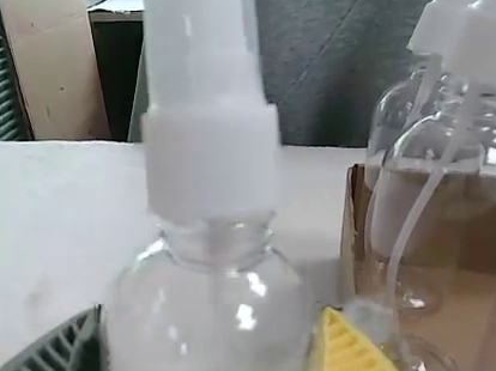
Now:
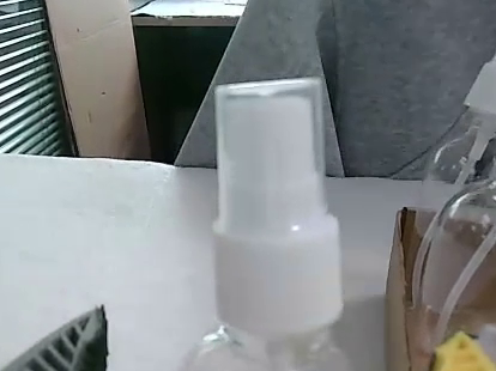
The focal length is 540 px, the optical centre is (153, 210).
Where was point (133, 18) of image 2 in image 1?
[90, 14]
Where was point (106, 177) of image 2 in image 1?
[56, 158]
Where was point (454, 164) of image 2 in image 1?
[400, 111]
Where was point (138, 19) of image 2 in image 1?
[95, 15]
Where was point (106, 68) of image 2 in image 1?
[63, 64]
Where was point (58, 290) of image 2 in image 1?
[1, 267]
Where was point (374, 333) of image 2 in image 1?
[328, 293]
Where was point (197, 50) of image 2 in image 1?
hidden
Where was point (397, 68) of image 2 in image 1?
[346, 40]
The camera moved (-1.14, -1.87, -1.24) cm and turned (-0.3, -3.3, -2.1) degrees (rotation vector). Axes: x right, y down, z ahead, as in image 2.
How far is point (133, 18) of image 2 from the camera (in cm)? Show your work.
In image 1: (90, 14)
Lens distortion: small
Without the rotation = (90, 14) rotated by (0.3, 3.3, 2.1) degrees = (128, 10)
Parallax in y = 10 − 18 = -8 px, too small to triangulate
Depth by eye ≈ 151.5 cm
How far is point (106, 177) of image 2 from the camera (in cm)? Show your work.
In image 1: (56, 158)
Lens distortion: small
Without the rotation = (56, 158) rotated by (0.3, 3.3, 2.1) degrees = (90, 153)
Parallax in y = 153 − 177 = -24 px
Pixels from centre = 153 − 210 = -57 px
Depth = (focal length × move down − pixels from centre × move ahead) ÷ parallax = (540 × (-1.87) − (-57) × (-1.24)) ÷ (-24) = (-1009.8 − 70.68) ÷ (-24) = -1080.48 ÷ (-24) = 45.0 cm
